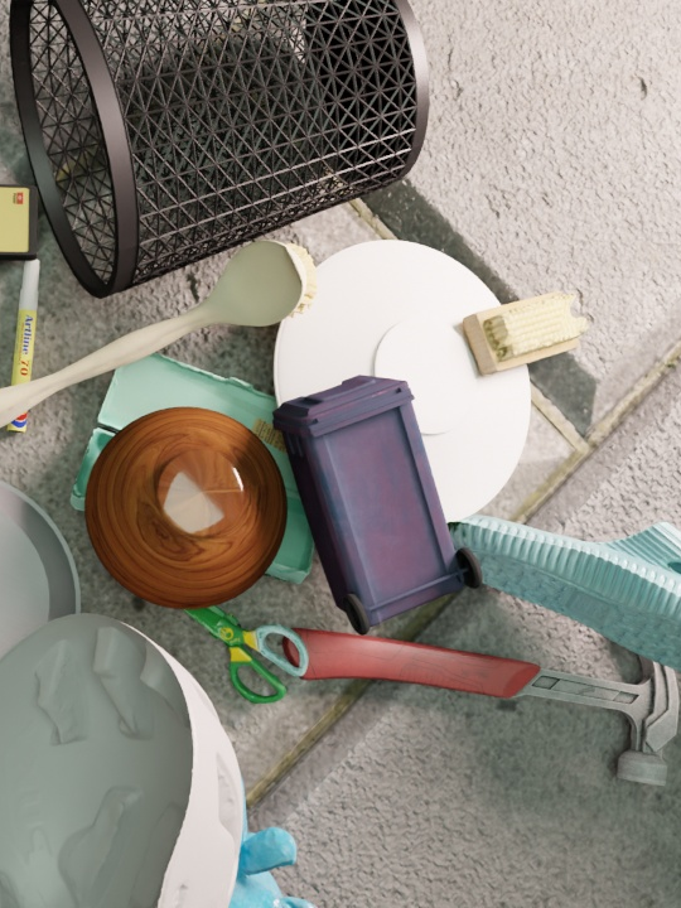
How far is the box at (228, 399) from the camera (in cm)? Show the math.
Opposite edges: (79, 466), (313, 546)
Actual span across the view ≈ 18.6 cm
Apparent span = √((313 − 79)² + (546 − 466)²) = 247 px
Focal length ≈ 1160 px
Distance from the camera = focal length × actual span ÷ apparent span = 1160 × 18.6 ÷ 247 = 87.4 cm
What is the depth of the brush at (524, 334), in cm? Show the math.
Opposite edges: (472, 354), (586, 318)
Actual span across the view ≈ 9.4 cm
Apparent span = √((586 − 472)² + (354 − 318)²) = 120 px
Distance from the camera = focal length × actual span ÷ apparent span = 1160 × 9.4 ÷ 120 = 90.9 cm
